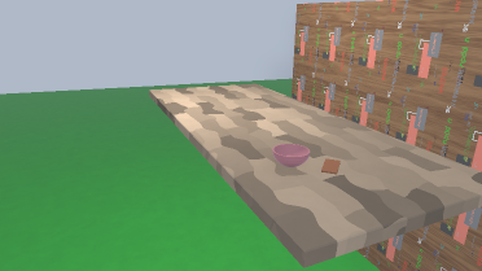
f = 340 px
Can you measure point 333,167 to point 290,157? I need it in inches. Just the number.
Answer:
4
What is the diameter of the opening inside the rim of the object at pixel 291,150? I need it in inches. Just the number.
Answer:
3
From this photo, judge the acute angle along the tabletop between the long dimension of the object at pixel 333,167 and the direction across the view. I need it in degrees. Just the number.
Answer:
69
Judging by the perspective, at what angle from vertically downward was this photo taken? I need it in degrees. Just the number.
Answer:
71
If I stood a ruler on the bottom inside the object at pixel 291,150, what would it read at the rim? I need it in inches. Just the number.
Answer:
1
